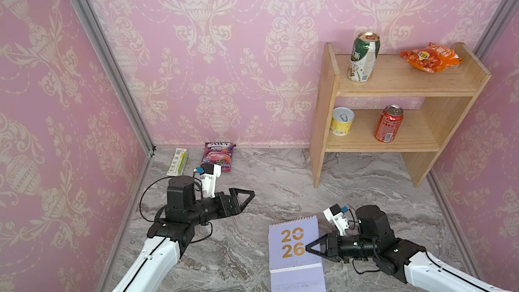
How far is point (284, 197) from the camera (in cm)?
107.9
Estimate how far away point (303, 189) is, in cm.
109.1
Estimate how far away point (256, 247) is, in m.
0.95
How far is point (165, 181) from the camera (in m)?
1.11
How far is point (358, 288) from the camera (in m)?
0.86
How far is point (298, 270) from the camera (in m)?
0.76
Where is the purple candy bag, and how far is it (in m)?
(223, 158), 1.147 m
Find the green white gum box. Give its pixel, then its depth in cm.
(176, 167), 110.4 cm
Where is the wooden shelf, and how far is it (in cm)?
(363, 139), 95.6 cm
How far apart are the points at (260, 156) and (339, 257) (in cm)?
61.6
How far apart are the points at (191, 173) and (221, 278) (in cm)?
45.6
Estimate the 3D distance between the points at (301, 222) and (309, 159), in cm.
42.2
